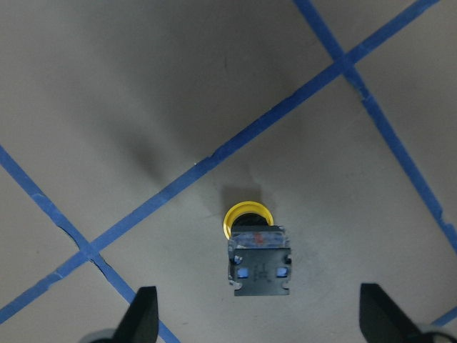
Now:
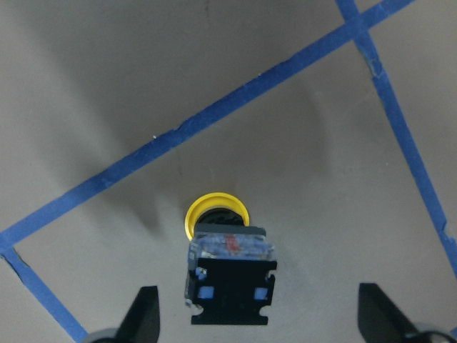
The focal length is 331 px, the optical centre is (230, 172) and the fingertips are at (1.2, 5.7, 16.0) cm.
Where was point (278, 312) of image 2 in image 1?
[305, 293]
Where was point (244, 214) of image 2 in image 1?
[268, 216]
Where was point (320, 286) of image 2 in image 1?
[338, 270]
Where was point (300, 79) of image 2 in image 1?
[303, 109]
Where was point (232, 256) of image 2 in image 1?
[258, 246]
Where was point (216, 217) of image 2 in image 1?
[246, 220]
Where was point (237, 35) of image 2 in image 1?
[250, 82]
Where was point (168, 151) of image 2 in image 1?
[205, 173]
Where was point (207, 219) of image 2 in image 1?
[240, 223]
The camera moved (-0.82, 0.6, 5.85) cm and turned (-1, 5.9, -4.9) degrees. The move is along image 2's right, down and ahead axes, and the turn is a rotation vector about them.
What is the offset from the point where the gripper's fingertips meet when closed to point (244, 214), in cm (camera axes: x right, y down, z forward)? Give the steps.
Same point in image 1: (268, 216)
Lens distortion: small
Without the rotation = (268, 216) rotated by (1, -5.9, 4.9) degrees = (230, 212)
Shift in x = 230 - 244 = -14 px
Pixels from centre = 230 - 230 = 0 px
Depth = (focal length * move right - pixels from centre * move ahead) / shift = (331 * (-0.82) - 0 * 5.85) / (-14) = (-271.42 - 0) / (-14) = -271.42 / (-14) = 19.4 cm
Right of the camera = (x - centre x) * depth / focal length = (244 - 230) * 19.4 / 331 = 0.8 cm
Down from the camera = (y - centre y) * depth / focal length = (214 - 172) * 19.4 / 331 = 2.5 cm
Offset = (right, down, depth) - fingertips = (0.8, 2.5, 19.4) - (1.2, 5.7, 16.0) = (-0.4, -3.2, 3.4) cm
Between the fingers? no
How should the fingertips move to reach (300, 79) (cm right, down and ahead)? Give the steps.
Same point in image 1: (303, 109)
Lens distortion: small
Without the rotation = (303, 109) rotated by (1, -5.9, 4.9) degrees = (273, 109)
Shift in y = 109 - 79 = 30 px
Pixels from centre = 109 - 172 = -63 px
Depth = (focal length * move down - pixels from centre * move ahead) / shift = (331 * 0.6 - (-63) * 5.85) / 30 = (198.6 - (-368.55)) / 30 = 567.15 / 30 = 18.9 cm
Right of the camera = (x - centre x) * depth / focal length = (300 - 230) * 18.9 / 331 = 4.0 cm
Down from the camera = (y - centre y) * depth / focal length = (79 - 172) * 18.9 / 331 = -5.3 cm
Offset = (right, down, depth) - fingertips = (4.0, -5.3, 18.9) - (1.2, 5.7, 16.0) = (2.8, -11.0, 2.9) cm
Between the fingers? no
